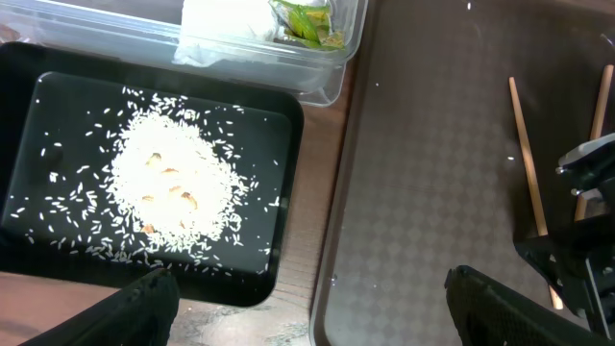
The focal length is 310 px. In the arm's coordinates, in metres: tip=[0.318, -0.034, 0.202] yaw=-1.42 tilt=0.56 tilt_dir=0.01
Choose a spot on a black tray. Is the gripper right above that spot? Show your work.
Black tray: pixel (288, 125)
Going straight down, the gripper lands at: (288, 229)
Gap right in the image: about -0.002 m
Gap up in the image: about 0.102 m
Image right, in the arm's axes = (cos(yaw), sin(yaw)) = (cos(-1.42), sin(-1.42)) = (0.150, -0.989)
Image up, in the arm's axes = (-sin(yaw), cos(yaw)) = (0.989, 0.150)
Move = gap right * image right + gap up * image up = -0.002 * (0.150, -0.989) + 0.102 * (0.989, 0.150) = (0.101, 0.017) m
New position = tip + move = (0.318, -0.034) + (0.101, 0.017) = (0.419, -0.017) m
Length of the move = sqrt(0.101^2 + 0.017^2) = 0.102 m
Lined up (within 0.02 m)? 0.102 >= 0.02, so no
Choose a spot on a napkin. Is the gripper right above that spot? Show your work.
Napkin: pixel (226, 24)
Going straight down, the gripper lands at: (288, 229)
Gap right in the image: about -0.064 m
Gap up in the image: about 0.196 m
Image right, in the arm's axes = (cos(yaw), sin(yaw)) = (cos(-1.42), sin(-1.42)) = (0.150, -0.989)
Image up, in the arm's axes = (-sin(yaw), cos(yaw)) = (0.989, 0.150)
Move = gap right * image right + gap up * image up = -0.064 * (0.150, -0.989) + 0.196 * (0.989, 0.150) = (0.184, 0.093) m
New position = tip + move = (0.318, -0.034) + (0.184, 0.093) = (0.502, 0.059) m
Length of the move = sqrt(0.184^2 + 0.093^2) = 0.206 m
Lined up (within 0.02 m)? 0.206 >= 0.02, so no
